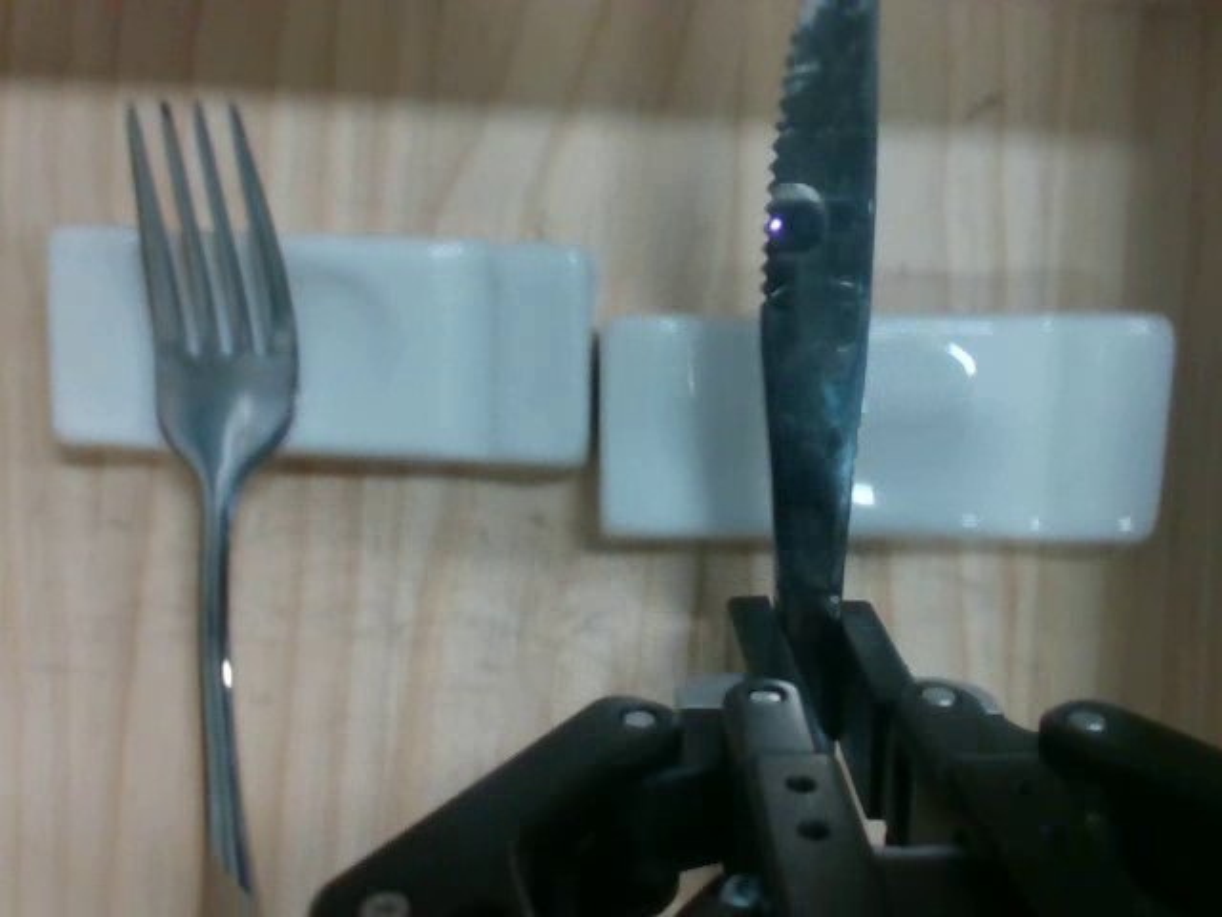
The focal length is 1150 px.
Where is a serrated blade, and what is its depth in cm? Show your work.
Location: (821, 209)
Edges: (761, 324), (868, 330)
Apparent span = √((868 − 761)² + (330 − 324)²) = 107 px
Physical span ≈ 1.6 cm
Depth = focal length × physical span / apparent span = 1150 × 1.6 / 107 = 17.2 cm
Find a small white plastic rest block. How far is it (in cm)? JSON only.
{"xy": [443, 348], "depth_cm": 23.5}
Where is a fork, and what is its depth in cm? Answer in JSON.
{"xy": [222, 323], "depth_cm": 23.5}
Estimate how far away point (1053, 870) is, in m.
0.098
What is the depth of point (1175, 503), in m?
0.246
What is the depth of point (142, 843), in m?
0.251
